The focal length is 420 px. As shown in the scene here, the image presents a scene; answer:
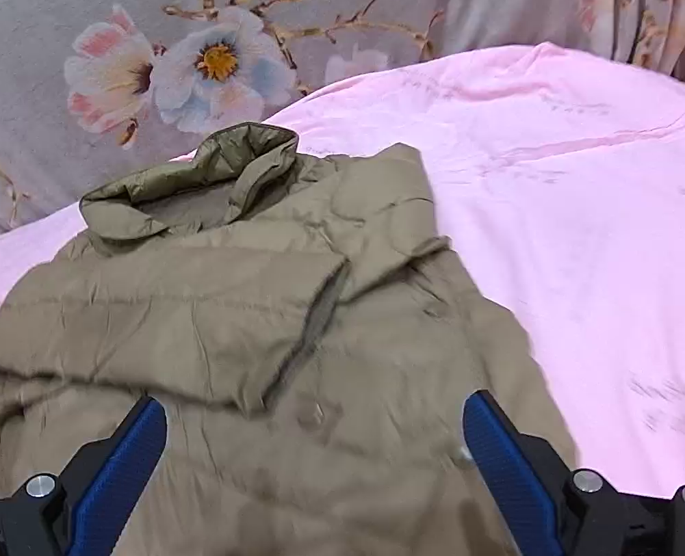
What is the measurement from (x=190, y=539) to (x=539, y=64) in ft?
2.193

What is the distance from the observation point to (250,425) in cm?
19.2

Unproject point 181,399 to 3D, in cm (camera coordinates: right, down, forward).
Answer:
(-8.9, 6.8, 21.5)

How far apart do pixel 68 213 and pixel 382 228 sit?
1.877 feet

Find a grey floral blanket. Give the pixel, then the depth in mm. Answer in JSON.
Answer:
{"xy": [107, 7], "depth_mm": 442}

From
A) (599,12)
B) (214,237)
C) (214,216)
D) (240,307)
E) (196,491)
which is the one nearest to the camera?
(196,491)

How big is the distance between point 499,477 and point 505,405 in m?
0.093

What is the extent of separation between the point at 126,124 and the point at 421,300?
58.7 cm

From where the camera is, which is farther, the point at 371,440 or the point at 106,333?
the point at 106,333

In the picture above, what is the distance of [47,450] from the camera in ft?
0.642

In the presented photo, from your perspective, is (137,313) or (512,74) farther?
(512,74)

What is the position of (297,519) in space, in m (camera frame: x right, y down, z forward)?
(-0.017, 0.098, 0.150)

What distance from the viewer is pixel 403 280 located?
26.9 cm

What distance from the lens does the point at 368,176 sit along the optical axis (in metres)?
0.372

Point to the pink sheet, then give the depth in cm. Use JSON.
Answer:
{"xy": [655, 280], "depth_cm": 23.1}

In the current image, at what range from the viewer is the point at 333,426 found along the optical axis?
0.185 metres

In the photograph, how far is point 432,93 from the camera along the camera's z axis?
21.79 inches

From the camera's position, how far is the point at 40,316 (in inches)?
12.37

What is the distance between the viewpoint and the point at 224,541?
0.144 m
